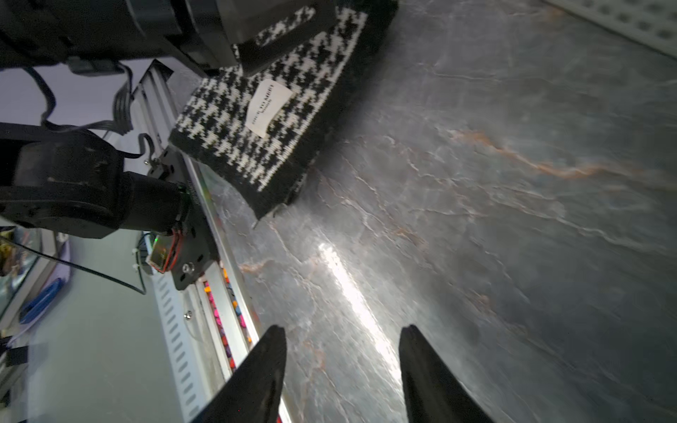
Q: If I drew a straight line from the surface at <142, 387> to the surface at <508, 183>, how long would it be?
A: 17.0 inches
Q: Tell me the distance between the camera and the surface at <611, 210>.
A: 5.3 inches
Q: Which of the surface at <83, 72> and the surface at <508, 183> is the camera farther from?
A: the surface at <508, 183>
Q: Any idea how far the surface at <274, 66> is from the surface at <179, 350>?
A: 12.0 inches
